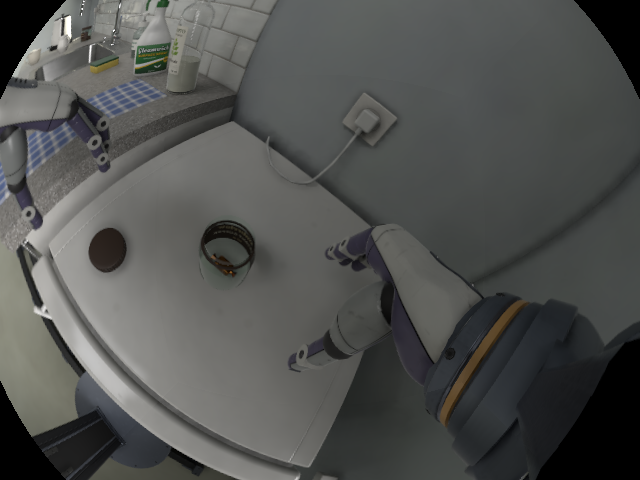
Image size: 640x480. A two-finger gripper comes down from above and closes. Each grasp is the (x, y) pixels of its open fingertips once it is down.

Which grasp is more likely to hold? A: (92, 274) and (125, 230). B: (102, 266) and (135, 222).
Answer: A

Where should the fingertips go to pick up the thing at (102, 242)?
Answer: [[90, 271], [127, 232]]

